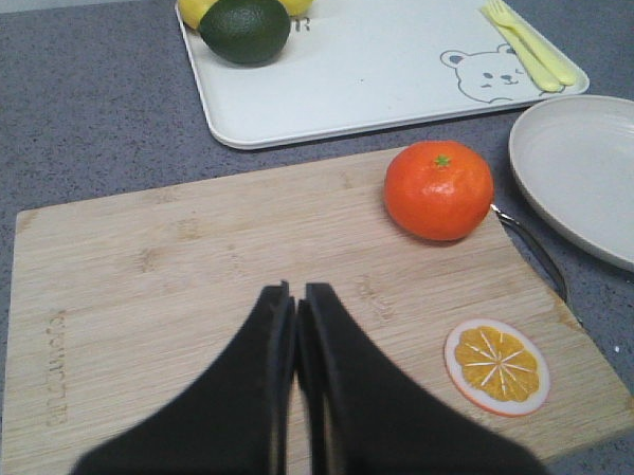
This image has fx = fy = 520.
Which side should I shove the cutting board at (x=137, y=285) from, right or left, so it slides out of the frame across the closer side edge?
Right.

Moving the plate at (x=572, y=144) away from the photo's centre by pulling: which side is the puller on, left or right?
Right.

